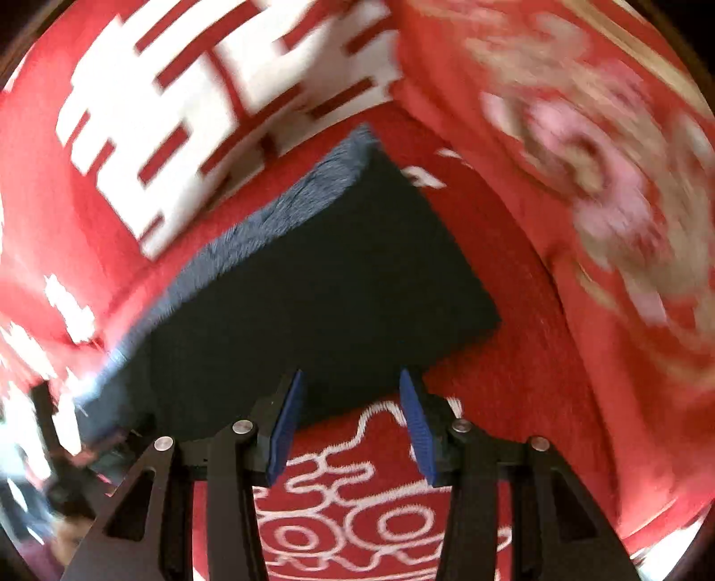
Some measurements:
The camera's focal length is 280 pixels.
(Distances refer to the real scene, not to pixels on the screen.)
Question: Please estimate how far point (188, 153) lies from point (254, 211).
Answer: 8.9 centimeters

Question: Please estimate how far point (158, 405) lies from point (255, 151).
Answer: 27.3 centimeters

Question: Please estimate how far point (187, 108) lies from point (511, 431).
Answer: 32.6 centimeters

Question: I'm trying to tell which is farther from the camera, point (188, 153) or point (255, 151).
Answer: point (255, 151)

Question: Can you tell how far point (254, 211) is from the camera?
Answer: 21.8 centimeters

Question: Between point (187, 108) and point (511, 431), which is at greater depth?
Answer: point (187, 108)

